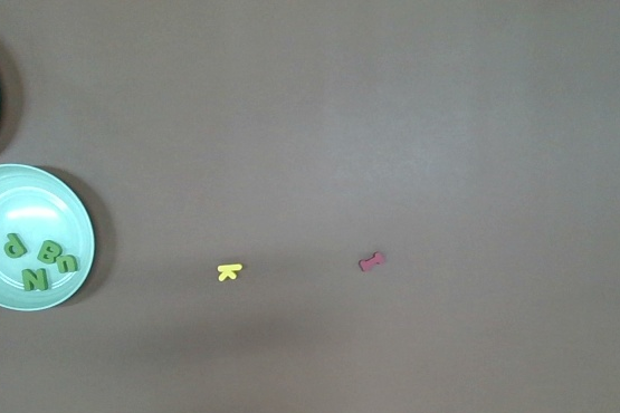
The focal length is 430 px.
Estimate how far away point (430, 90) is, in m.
0.57
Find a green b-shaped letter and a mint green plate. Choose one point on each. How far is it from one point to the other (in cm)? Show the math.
Green b-shaped letter: at (16, 248), depth ≈ 59.6 cm
Mint green plate: at (18, 200), depth ≈ 58.8 cm
Difference in the image plane ≈ 6.6 cm
Depth difference = 59.6 - 58.8 = 0.8 cm
Total distance = √(difference in the image plane² + depth difference²) = √(6.6² + 0.8²) = 6.6 cm
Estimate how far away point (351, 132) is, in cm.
58.1
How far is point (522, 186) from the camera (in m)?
0.59
